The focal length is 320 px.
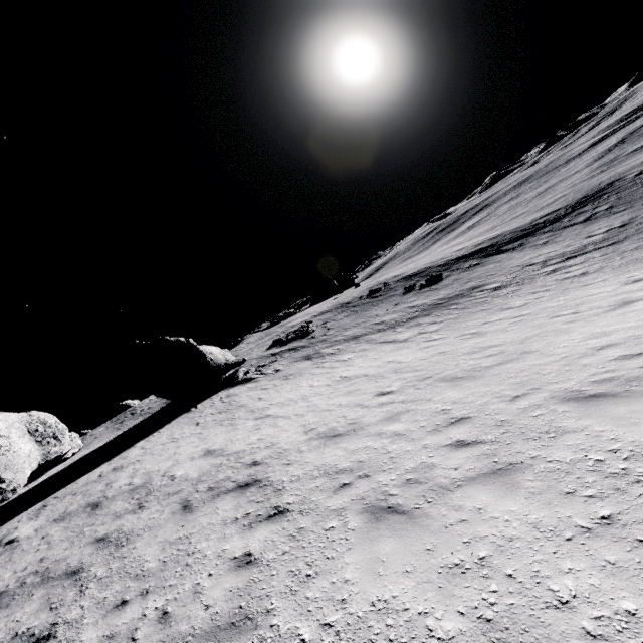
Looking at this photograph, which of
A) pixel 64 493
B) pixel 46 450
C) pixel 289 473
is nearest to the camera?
pixel 289 473

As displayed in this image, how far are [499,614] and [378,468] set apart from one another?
3476mm

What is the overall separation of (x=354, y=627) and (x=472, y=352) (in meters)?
10.3

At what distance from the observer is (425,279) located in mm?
35562

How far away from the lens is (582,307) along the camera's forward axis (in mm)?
12023

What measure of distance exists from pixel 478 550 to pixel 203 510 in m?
6.41

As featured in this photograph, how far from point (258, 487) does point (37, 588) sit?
17.5 feet

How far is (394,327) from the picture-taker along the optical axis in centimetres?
2402

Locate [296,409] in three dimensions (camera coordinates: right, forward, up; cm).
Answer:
(-102, 1329, -363)

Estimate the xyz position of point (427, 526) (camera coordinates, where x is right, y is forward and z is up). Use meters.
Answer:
(1.42, 4.29, -2.74)

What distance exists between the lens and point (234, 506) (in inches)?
284

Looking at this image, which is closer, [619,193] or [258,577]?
[258,577]

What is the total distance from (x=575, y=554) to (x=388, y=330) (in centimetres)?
2080

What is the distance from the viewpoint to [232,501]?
750 cm

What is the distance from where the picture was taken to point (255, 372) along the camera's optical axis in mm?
24266

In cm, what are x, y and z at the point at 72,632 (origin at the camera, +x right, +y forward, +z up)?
(-405, 523, -506)

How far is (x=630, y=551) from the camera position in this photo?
2949mm

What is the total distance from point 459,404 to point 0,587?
40.5ft

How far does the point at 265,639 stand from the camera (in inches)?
144

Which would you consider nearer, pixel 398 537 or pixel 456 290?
pixel 398 537

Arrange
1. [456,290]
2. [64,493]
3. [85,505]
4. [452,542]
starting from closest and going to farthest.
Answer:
[452,542] → [85,505] → [64,493] → [456,290]

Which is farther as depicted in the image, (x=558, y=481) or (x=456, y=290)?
(x=456, y=290)

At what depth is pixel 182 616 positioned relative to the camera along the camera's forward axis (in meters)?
4.56
